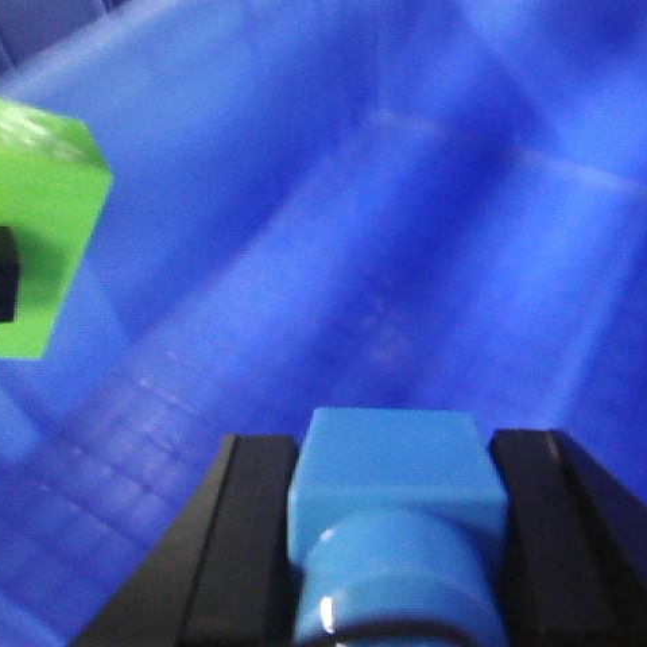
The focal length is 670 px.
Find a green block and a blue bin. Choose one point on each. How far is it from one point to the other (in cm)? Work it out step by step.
Green block: pixel (27, 236), depth ≈ 17.8 cm
Blue bin: pixel (405, 270), depth ≈ 41.9 cm
Gap across the image ≈ 10.5 cm
Depth gap = 41.9 - 17.8 = 24.1 cm
Total distance = √(gap across the image² + depth gap²) = √(10.5² + 24.1²) = 26.3 cm
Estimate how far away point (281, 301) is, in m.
0.402
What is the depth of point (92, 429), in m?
0.353
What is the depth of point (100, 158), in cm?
18.1
